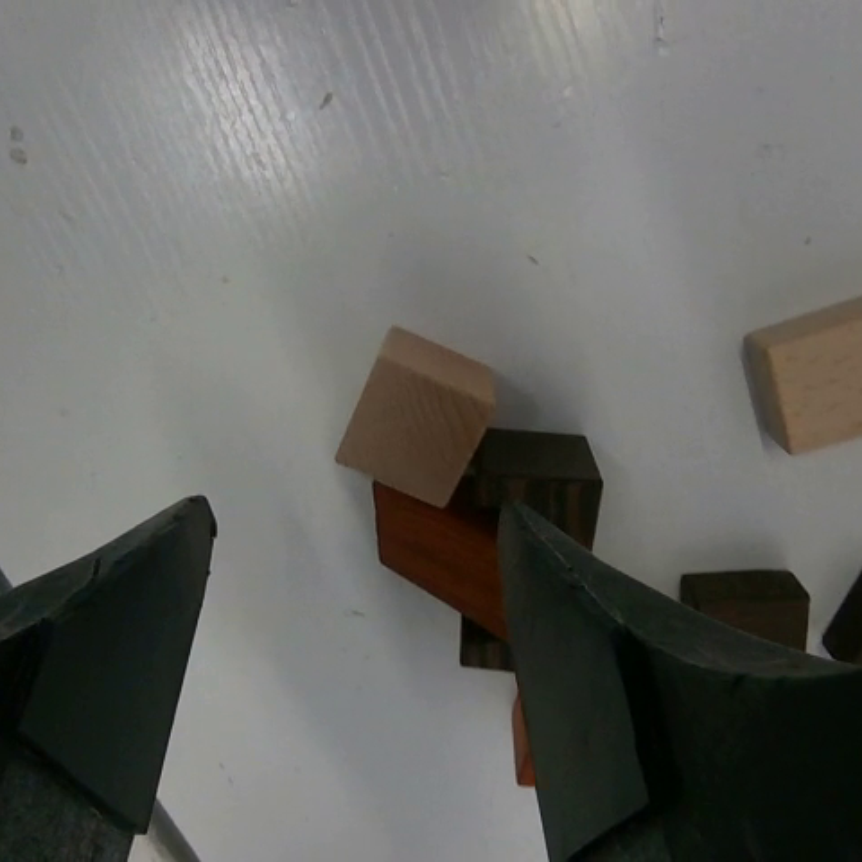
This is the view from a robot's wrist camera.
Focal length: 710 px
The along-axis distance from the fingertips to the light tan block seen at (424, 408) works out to 28 mm.
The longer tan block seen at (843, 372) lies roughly 120 mm from the fingertips.
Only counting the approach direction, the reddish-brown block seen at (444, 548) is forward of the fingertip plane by 14 mm.
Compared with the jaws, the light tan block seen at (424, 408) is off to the right.
